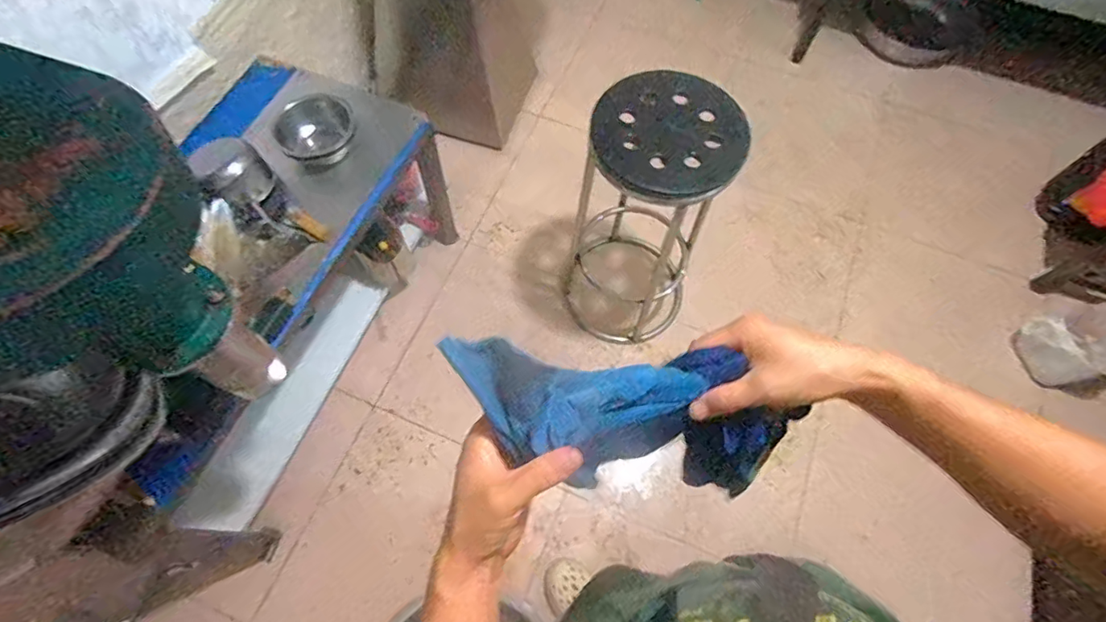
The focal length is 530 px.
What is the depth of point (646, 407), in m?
0.381
